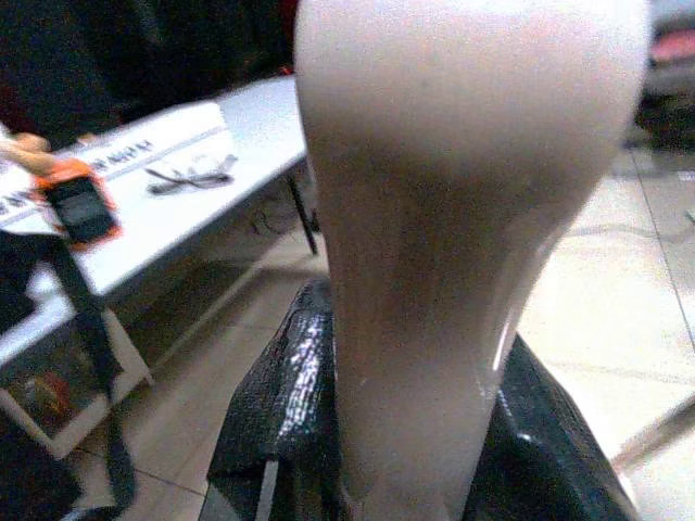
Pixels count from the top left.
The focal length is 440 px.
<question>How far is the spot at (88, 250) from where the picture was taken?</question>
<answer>49.2 cm</answer>
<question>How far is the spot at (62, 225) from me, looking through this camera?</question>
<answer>47.5 cm</answer>
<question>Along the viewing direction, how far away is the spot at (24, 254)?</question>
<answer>36.2 cm</answer>
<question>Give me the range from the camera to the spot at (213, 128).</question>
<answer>91.9 cm</answer>
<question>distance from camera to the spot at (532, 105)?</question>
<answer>5.3 cm</answer>
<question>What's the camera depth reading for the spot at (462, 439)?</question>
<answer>5.5 cm</answer>
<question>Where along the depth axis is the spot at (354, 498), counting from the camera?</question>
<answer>6.3 cm</answer>
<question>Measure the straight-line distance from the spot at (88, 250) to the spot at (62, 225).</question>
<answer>3.6 cm</answer>
